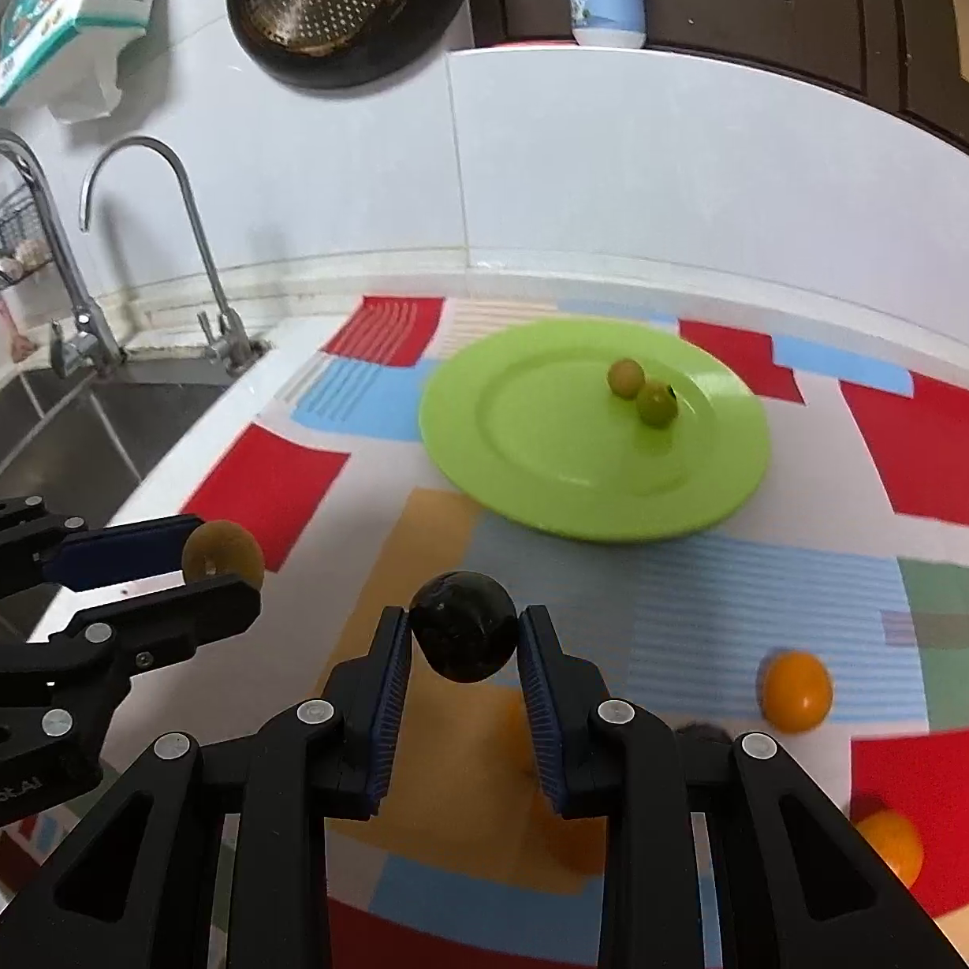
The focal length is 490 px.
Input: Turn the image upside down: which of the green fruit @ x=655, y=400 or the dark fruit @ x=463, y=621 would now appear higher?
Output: The dark fruit.
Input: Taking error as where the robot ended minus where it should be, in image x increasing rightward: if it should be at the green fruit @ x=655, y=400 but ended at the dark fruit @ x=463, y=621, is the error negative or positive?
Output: Negative.
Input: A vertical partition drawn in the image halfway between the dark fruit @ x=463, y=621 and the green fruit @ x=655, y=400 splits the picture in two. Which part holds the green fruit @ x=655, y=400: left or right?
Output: Right.
